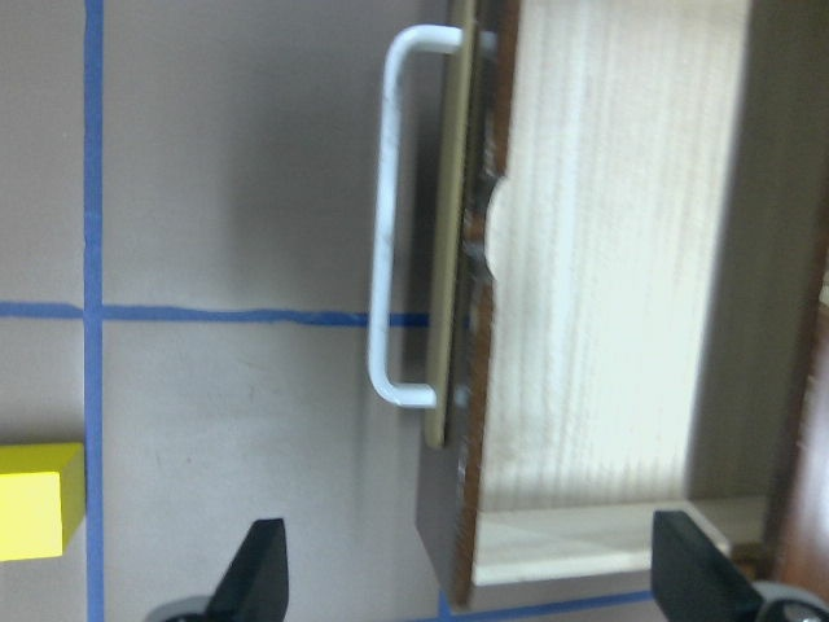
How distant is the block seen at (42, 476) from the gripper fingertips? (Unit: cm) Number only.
28
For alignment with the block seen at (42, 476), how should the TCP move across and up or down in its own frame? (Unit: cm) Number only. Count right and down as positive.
-22, 5
